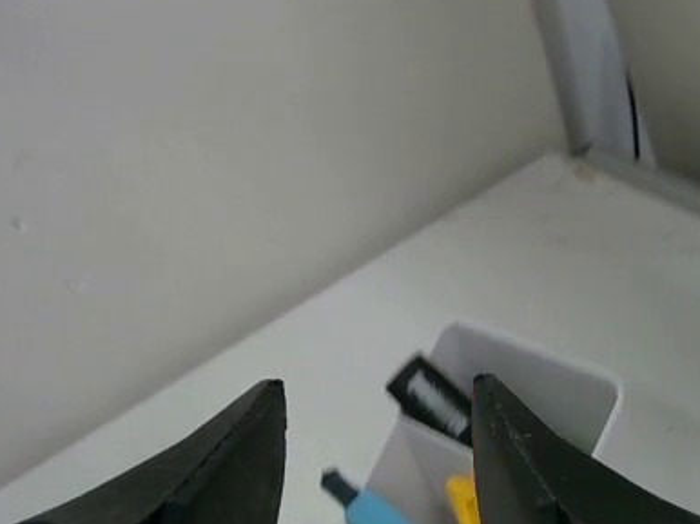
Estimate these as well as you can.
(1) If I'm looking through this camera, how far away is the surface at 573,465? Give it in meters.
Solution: The camera is 0.091 meters from the surface at 573,465.
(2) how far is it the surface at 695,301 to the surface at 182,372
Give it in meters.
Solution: The distance is about 0.412 meters.
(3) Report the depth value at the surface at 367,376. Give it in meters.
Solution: It's about 0.526 meters away.
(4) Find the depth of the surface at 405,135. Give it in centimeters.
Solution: I'd say 62.8 centimeters.
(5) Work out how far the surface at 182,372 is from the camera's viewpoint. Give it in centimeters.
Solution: Looks like 62.0 centimeters.
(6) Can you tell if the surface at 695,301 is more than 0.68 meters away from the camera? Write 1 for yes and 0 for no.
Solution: 0
